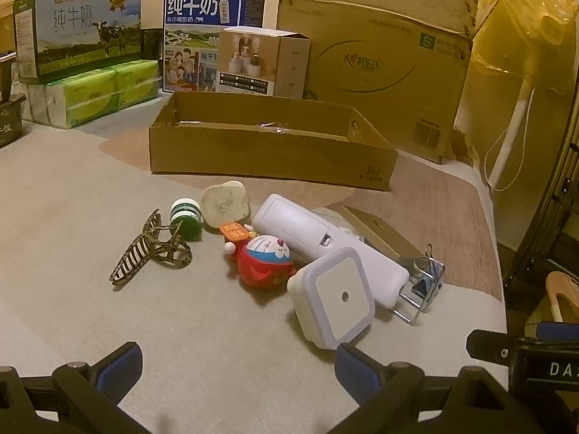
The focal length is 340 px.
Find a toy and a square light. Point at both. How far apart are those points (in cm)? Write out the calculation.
Toy: pixel (264, 261), depth ≈ 26.4 cm
Square light: pixel (336, 297), depth ≈ 23.2 cm
Difference in the image plane ≈ 5.6 cm
Depth difference = 26.4 - 23.2 = 3.2 cm
Total distance = sqrt(difference in the image plane^2 + depth difference^2) = sqrt(5.6^2 + 3.2^2) = 6.4 cm
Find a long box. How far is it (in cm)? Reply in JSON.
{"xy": [271, 153], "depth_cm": 41.2}
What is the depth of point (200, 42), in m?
0.634
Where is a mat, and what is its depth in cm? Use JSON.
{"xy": [23, 259], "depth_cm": 29.0}
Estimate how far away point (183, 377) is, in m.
0.222
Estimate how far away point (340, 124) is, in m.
0.583
